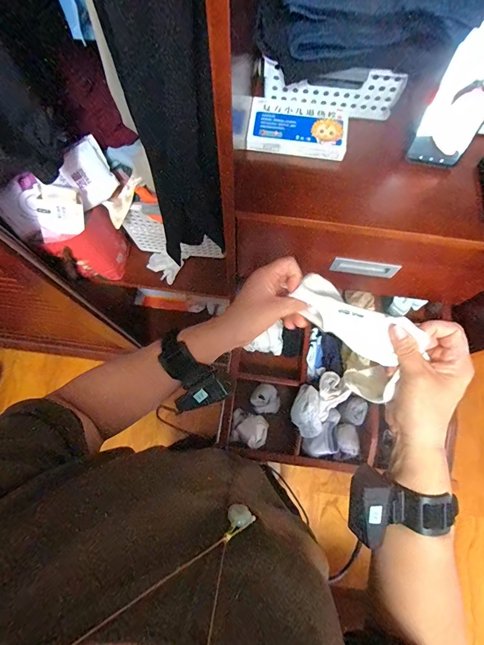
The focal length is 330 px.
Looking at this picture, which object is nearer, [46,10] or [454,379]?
[454,379]

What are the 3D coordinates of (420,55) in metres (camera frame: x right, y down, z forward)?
(0.221, -0.332, 0.412)

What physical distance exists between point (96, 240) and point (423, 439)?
2.190 feet

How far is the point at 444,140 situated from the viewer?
0.463 meters

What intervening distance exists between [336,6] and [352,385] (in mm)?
422

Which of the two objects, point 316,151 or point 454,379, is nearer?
point 454,379

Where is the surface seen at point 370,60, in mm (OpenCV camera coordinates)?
(163, -334, 422)

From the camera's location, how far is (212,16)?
0.821ft

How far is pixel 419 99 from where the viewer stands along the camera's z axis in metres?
0.458

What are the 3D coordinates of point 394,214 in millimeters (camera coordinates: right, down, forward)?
(260, -184, 565)

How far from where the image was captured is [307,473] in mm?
1212

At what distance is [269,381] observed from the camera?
63.8cm

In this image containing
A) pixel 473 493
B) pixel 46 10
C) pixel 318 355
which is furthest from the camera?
pixel 473 493

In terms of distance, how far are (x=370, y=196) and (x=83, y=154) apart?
19.35 inches

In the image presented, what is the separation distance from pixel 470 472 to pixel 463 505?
0.154 metres

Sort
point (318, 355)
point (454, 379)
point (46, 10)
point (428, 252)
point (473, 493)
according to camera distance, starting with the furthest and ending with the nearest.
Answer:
point (473, 493) > point (318, 355) > point (428, 252) > point (46, 10) > point (454, 379)

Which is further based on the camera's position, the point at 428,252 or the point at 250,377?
the point at 250,377

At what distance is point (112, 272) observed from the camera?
0.773 m

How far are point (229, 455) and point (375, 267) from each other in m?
0.388

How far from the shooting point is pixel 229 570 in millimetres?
247

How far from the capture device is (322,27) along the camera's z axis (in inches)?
14.90

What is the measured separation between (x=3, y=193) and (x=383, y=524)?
0.728 m

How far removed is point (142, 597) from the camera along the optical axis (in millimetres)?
203
